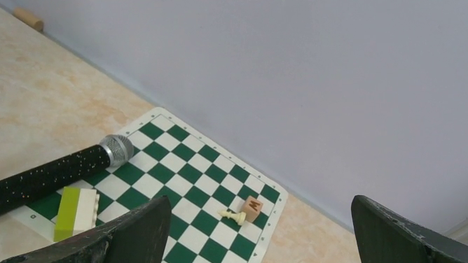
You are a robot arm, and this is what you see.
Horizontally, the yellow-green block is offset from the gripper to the left.
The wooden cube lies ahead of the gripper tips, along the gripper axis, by 209 millimeters.
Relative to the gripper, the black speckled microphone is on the left.
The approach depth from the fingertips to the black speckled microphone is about 141 millimeters.
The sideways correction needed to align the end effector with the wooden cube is 24 millimeters left.
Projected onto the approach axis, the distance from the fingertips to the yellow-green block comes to 131 millimeters.
